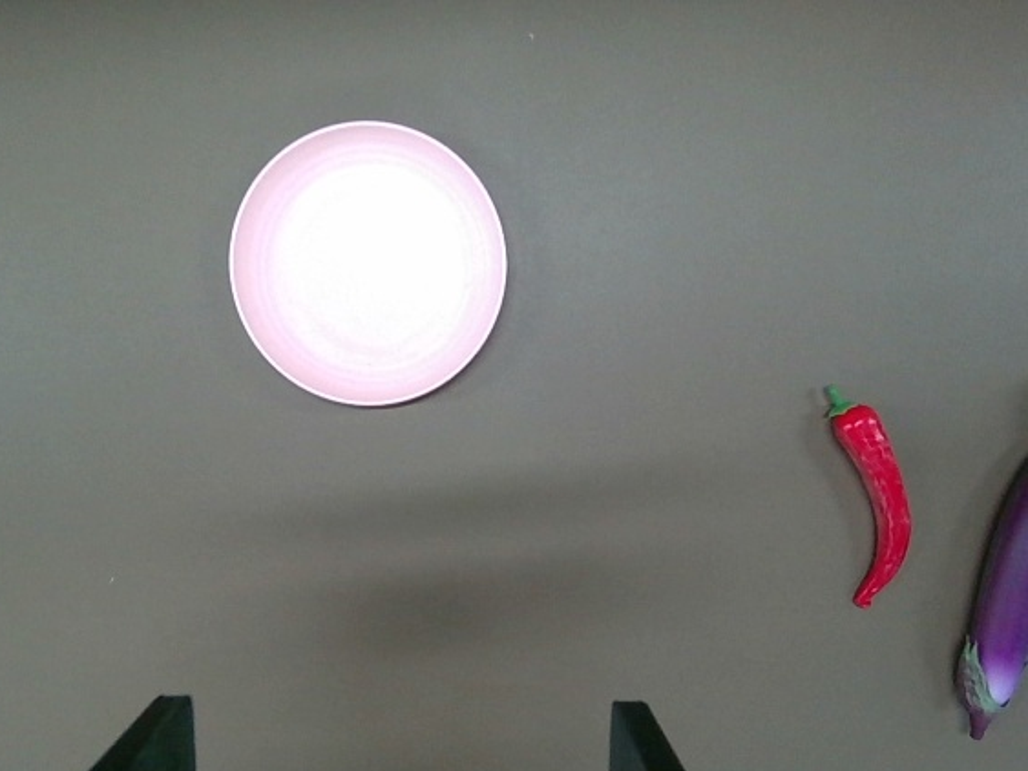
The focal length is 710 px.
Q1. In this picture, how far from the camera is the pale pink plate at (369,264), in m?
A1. Looks like 0.516 m.

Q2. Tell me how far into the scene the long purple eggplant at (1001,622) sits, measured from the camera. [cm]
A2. I'd say 52.9 cm.

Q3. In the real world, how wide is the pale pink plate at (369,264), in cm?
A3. I'd say 19.8 cm.

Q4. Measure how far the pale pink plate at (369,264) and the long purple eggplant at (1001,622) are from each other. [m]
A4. Approximately 0.544 m.

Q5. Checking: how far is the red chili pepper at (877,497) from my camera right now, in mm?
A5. Its depth is about 526 mm.

